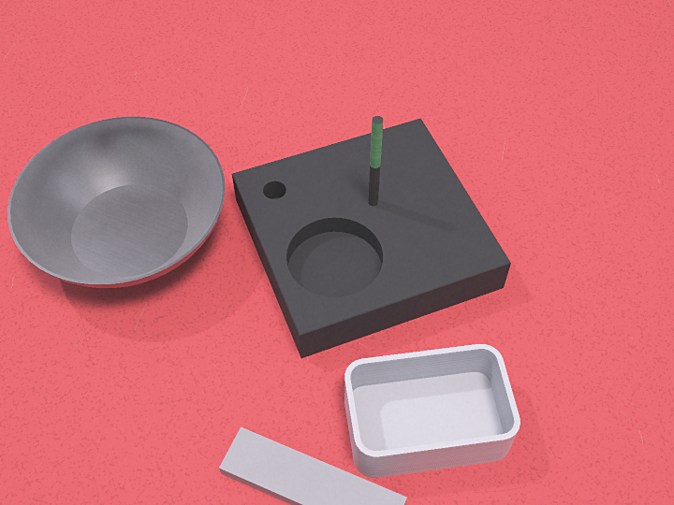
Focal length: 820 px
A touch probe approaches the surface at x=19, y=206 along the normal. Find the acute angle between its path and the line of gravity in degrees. Roughly 66 degrees.
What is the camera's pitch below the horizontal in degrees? Roughly 55 degrees.
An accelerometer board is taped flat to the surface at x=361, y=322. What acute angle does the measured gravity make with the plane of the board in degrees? Roughly 0 degrees.
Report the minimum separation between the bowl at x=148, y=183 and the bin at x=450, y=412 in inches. Roughly 4 inches.
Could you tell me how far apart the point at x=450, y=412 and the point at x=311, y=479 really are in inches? Roughly 3 inches.
